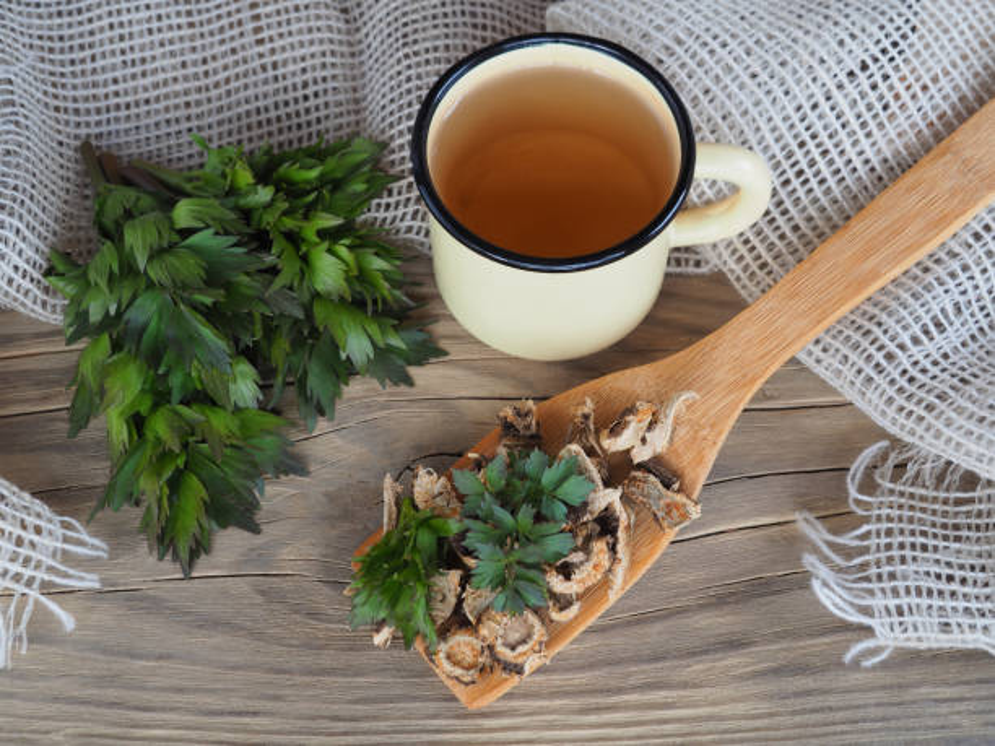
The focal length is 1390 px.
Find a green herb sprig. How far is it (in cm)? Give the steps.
Position in the image: (228, 322)
Edge pixels: (143, 530), (319, 143)
Apparent span = √((319 − 143)² + (530 − 143)²) = 425 px
Real span ≈ 13.0 cm
Distance = focal length × real span / apparent span = 1390 × 13.0 / 425 = 42.5 cm
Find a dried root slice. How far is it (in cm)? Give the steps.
Position in the image: (613, 532)
Edge pixels: (607, 488), (620, 592)
Apparent span = √((620 − 607)² + (592 − 488)²) = 105 px
Real span ≈ 3.1 cm
Distance = focal length × real span / apparent span = 1390 × 3.1 / 105 = 41.0 cm
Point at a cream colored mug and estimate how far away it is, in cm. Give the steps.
Position in the image: (581, 280)
Edge pixels: (457, 319), (688, 121)
Apparent span = √((688 − 457)² + (319 − 121)²) = 304 px
Real span ≈ 8.8 cm
Distance = focal length × real span / apparent span = 1390 × 8.8 / 304 = 40.2 cm
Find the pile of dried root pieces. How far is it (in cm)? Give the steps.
Position in the image: (589, 529)
Edge pixels: (430, 659), (693, 395)
Apparent span = √((693 − 430)² + (659 − 395)²) = 373 px
Real span ≈ 10.9 cm
Distance = focal length × real span / apparent span = 1390 × 10.9 / 373 = 40.6 cm
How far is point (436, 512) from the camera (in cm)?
41.3
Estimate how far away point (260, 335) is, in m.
0.43
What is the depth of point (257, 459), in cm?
43.6
